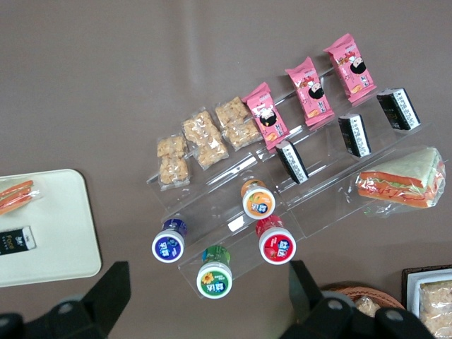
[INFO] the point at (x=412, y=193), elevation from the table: 23.3 cm.
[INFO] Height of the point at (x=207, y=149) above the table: 4.4 cm.
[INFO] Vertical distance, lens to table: 61.4 cm.
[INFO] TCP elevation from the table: 47.0 cm.
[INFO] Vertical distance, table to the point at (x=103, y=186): 0.0 cm.
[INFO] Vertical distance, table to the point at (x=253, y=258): 2.8 cm.
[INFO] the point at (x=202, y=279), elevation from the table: 22.8 cm.
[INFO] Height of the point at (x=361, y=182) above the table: 16.0 cm.
